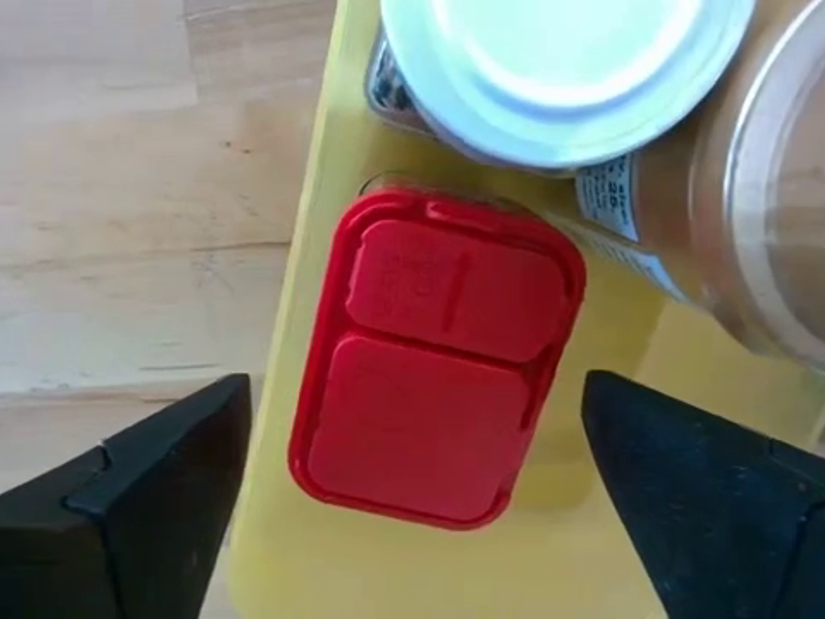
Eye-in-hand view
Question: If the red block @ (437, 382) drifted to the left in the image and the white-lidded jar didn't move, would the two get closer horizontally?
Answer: no

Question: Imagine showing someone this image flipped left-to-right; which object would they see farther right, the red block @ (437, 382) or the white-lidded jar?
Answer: the red block

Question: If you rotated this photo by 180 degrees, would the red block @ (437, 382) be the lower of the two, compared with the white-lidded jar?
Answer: no

